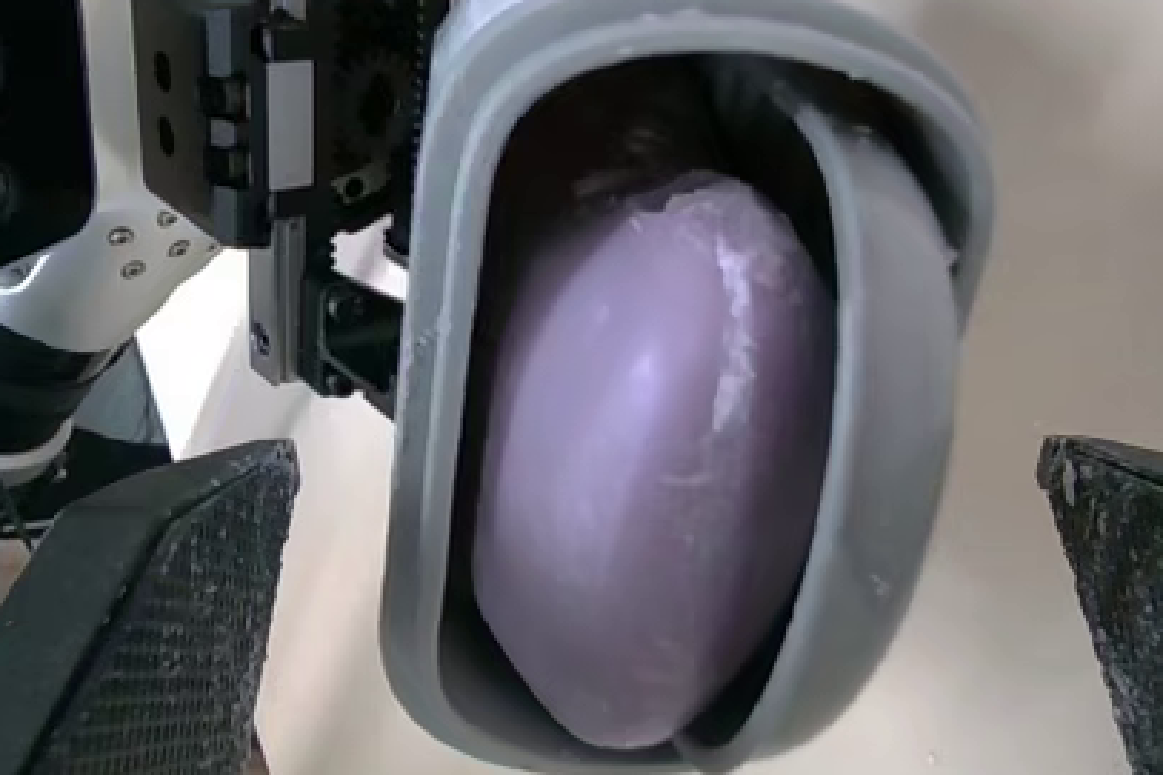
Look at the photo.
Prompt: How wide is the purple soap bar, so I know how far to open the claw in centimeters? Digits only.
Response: 2.5

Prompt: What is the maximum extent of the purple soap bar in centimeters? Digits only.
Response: 4.2

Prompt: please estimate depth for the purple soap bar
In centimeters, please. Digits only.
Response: 7.3

